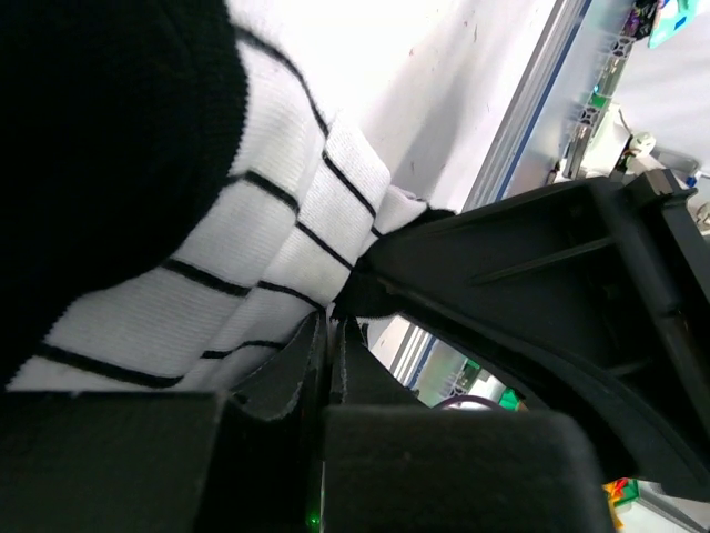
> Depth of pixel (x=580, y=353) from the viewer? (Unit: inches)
About 5.3 in from the camera.
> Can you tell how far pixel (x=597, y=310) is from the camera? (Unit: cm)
Pixel (x=597, y=310) sits about 14.1 cm away.
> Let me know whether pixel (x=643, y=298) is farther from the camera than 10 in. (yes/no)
No
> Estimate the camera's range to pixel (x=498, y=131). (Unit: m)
Depth: 0.277 m.
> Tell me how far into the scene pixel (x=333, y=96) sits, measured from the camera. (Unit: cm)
10.3 cm from the camera.
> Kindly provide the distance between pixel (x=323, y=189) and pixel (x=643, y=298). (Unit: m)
0.103 m
